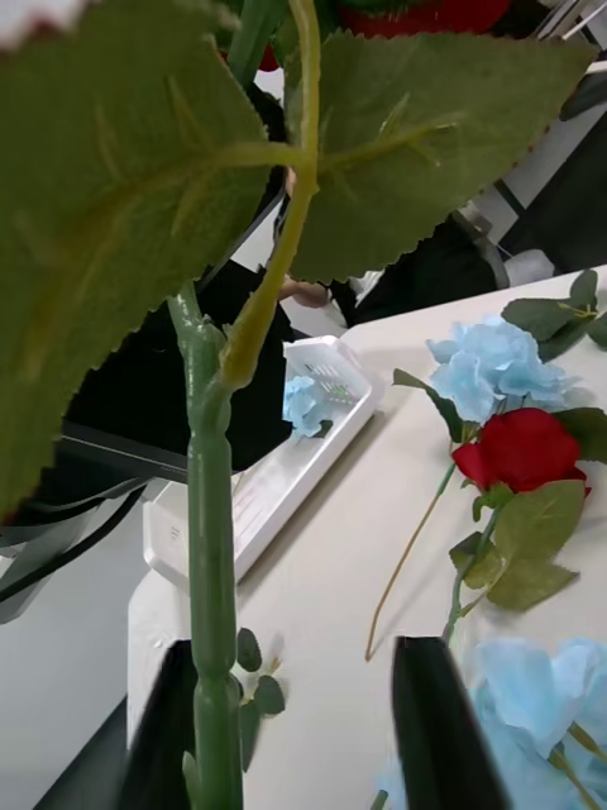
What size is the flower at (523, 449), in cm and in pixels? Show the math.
Physical size: about 7.7 cm
Edges: (456, 463), (574, 440)
Size in pixels = sqrt((574 - 456)^2 + (463 - 440)^2) = 120 px
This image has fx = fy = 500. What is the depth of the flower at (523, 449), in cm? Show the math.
Depth = focal length * physical size / size in pixels = 500 * 7.7 / 120 = 32.1 cm
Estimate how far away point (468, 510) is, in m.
0.408
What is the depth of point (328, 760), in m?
0.344
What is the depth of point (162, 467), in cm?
12.6
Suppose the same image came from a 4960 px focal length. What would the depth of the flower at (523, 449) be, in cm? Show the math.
Depth = focal length * physical size / size in pixels = 4960 * 7.7 / 120 = 318.3 cm
